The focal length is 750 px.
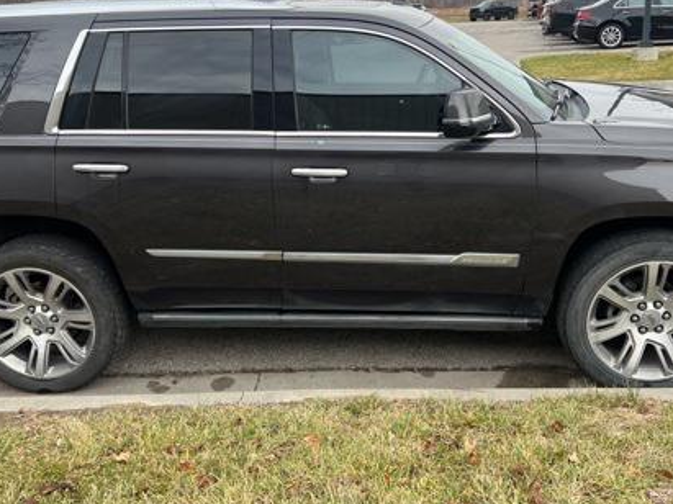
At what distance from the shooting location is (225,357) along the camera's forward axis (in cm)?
420

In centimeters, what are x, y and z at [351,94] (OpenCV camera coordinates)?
(7, -74, 349)

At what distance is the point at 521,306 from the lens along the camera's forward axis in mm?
3624

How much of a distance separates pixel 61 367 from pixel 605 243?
2.74 m

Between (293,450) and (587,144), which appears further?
(587,144)

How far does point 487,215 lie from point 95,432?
1919 millimetres

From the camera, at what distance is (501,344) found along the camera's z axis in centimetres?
420

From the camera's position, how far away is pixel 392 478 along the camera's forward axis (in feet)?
8.59

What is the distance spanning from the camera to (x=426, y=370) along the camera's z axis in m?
3.94

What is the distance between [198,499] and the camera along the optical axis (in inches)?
100

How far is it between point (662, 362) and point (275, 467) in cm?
195

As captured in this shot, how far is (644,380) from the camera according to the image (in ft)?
11.7

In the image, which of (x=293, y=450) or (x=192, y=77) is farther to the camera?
(x=192, y=77)

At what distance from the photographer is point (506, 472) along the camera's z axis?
8.62 feet

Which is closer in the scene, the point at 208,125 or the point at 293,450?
the point at 293,450

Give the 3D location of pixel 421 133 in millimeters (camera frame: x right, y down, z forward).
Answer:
(390, -545, 3434)

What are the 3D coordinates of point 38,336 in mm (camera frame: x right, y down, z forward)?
(-1496, 422, 3784)

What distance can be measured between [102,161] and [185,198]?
1.39 ft

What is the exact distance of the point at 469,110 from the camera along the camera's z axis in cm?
327

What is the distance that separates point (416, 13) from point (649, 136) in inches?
53.6

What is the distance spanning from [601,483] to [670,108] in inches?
86.3
